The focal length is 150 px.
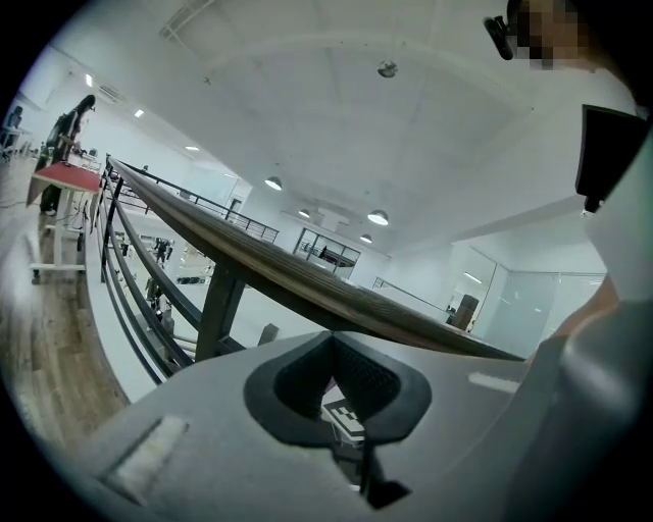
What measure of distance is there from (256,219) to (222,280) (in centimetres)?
689.5

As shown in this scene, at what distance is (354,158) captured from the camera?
344.8cm

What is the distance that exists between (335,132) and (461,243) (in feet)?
11.378

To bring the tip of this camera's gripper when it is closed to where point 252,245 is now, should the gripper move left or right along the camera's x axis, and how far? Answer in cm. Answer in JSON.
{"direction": "left", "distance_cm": 13.3}

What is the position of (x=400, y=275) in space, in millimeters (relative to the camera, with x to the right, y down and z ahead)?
(2377, 613, 4769)

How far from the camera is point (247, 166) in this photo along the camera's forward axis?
4.208 metres

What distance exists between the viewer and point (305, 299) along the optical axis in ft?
0.728

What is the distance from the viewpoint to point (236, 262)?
239 millimetres

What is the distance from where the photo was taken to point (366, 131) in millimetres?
2520

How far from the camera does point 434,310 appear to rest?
1.538 meters

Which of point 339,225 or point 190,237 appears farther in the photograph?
point 339,225

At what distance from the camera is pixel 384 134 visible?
2.413 metres

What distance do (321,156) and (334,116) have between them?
1449mm

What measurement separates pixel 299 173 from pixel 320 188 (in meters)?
0.987

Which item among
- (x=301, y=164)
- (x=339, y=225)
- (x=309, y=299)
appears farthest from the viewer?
(x=339, y=225)

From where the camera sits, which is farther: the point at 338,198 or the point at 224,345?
the point at 338,198

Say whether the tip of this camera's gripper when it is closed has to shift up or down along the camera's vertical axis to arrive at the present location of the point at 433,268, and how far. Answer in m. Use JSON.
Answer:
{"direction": "down", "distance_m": 0.192}

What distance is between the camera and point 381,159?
3101mm

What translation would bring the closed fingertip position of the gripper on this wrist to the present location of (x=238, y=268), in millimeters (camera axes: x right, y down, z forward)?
(-161, -34, 130)

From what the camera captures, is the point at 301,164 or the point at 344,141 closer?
the point at 344,141

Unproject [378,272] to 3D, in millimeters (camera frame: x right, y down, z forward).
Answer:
(2386, 745, 7143)

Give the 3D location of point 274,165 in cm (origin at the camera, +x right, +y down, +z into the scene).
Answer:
(-198.7, -343.1, 509.3)

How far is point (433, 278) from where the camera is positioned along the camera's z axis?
2.733m

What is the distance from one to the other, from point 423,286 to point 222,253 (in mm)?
3604

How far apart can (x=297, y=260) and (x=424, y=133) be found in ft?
10.671

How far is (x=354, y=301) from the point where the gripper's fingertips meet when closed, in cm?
10.7

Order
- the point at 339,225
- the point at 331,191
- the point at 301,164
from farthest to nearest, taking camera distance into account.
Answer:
the point at 339,225 → the point at 331,191 → the point at 301,164
